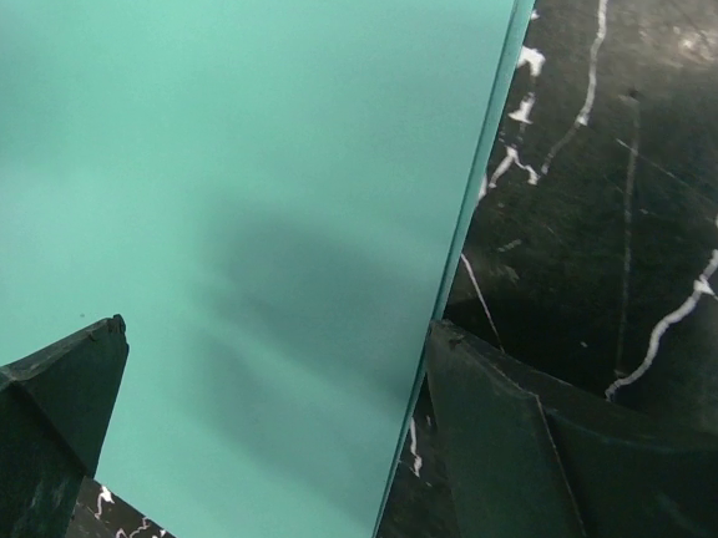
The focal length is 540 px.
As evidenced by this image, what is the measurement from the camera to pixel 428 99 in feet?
0.458

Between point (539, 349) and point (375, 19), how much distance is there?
9.5 centimetres

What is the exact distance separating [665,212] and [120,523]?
0.909 ft

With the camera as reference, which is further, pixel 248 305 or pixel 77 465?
pixel 248 305

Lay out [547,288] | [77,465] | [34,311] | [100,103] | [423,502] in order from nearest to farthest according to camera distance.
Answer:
1. [77,465]
2. [547,288]
3. [423,502]
4. [100,103]
5. [34,311]

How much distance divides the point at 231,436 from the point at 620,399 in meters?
0.135

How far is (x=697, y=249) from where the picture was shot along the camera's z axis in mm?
123

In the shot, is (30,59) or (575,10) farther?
(30,59)

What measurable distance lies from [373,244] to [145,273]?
0.102 meters

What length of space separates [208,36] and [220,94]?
1.8 centimetres

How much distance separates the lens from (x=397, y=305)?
158 mm

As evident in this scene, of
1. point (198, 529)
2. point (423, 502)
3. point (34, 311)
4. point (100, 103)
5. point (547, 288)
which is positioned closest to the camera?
point (547, 288)

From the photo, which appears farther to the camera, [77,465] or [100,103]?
[100,103]

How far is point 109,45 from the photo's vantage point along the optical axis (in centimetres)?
18.6

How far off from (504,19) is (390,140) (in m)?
0.039

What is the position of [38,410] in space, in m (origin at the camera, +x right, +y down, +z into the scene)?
(-0.058, 0.026, 0.092)

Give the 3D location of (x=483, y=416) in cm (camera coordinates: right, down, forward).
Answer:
(2.4, 2.9, 10.8)

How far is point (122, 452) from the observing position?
24.6 cm

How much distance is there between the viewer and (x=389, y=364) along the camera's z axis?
164mm

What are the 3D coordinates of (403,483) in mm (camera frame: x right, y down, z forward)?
(14, 68, 173)

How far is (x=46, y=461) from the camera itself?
0.096 m

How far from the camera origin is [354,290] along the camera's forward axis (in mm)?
163

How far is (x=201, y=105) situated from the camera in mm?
173
